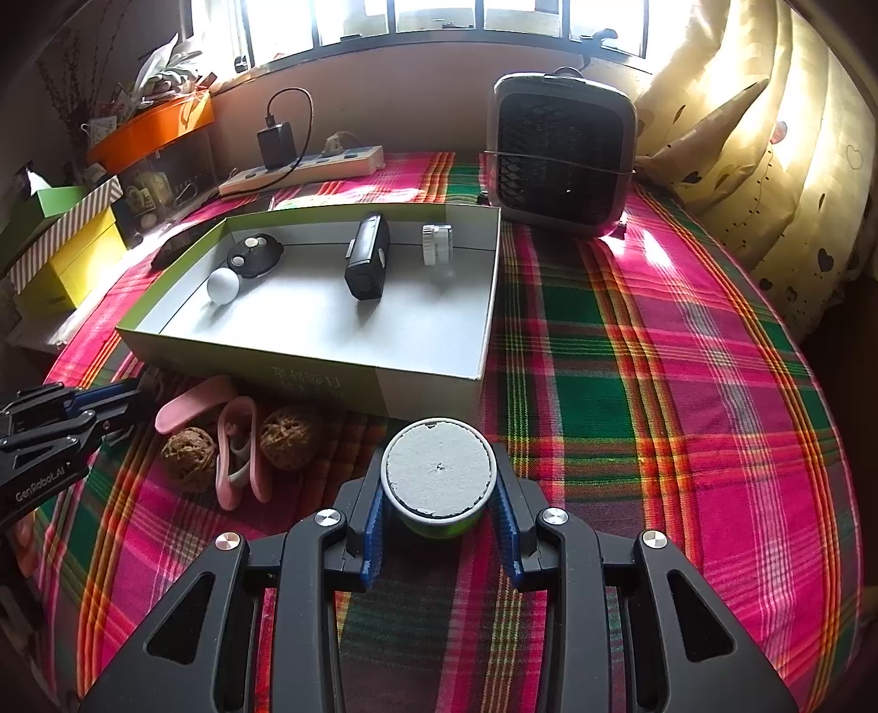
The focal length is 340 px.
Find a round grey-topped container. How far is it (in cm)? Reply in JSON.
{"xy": [438, 473], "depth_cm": 9.4}
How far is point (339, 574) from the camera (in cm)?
6.6
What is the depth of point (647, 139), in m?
0.342
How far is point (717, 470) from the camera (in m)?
0.117
